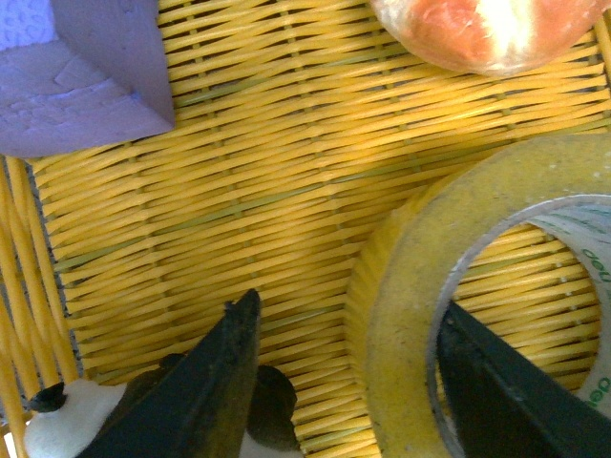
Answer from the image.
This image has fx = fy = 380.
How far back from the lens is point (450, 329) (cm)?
8.7 centimeters
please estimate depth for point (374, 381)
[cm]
8.8 centimeters
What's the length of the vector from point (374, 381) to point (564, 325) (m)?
0.093 meters
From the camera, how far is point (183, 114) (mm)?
140 millimeters
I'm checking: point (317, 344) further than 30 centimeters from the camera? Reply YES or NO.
NO
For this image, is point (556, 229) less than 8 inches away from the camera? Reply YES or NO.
YES
